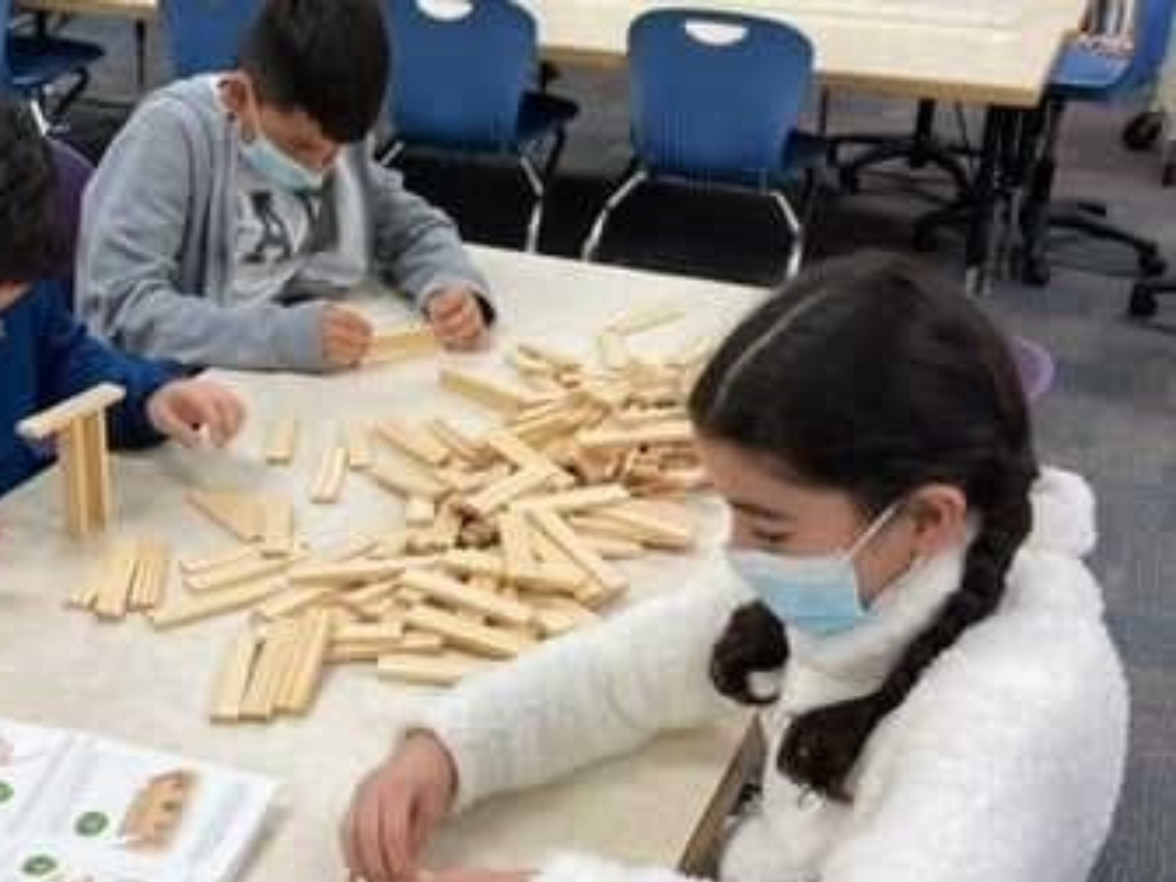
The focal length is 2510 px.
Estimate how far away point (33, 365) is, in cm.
249.1
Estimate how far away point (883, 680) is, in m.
1.721
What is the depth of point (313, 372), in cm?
256.6
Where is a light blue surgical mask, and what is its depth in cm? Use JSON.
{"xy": [810, 582], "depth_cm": 170.6}
